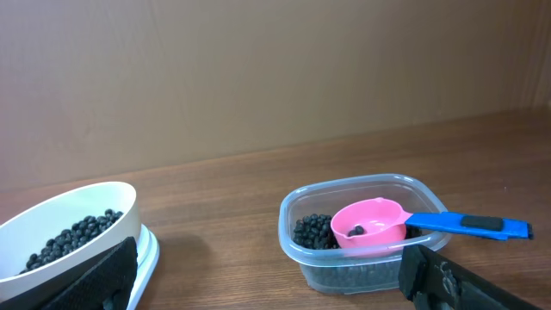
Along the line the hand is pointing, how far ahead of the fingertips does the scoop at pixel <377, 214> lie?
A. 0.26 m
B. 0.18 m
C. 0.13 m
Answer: B. 0.18 m
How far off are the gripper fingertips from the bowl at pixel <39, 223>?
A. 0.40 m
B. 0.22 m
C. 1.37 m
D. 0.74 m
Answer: A. 0.40 m
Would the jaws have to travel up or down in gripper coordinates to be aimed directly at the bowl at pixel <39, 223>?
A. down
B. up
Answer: A. down
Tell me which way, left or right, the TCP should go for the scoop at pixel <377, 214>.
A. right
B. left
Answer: A. right
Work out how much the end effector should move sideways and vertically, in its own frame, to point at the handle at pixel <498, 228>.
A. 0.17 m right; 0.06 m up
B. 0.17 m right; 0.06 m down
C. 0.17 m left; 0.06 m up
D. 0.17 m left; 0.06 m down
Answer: B. 0.17 m right; 0.06 m down
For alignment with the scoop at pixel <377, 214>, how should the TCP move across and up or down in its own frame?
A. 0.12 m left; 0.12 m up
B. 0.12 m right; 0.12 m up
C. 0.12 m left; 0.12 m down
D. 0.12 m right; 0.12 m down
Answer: D. 0.12 m right; 0.12 m down
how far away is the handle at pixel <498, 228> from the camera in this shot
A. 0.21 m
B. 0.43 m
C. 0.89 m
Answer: A. 0.21 m
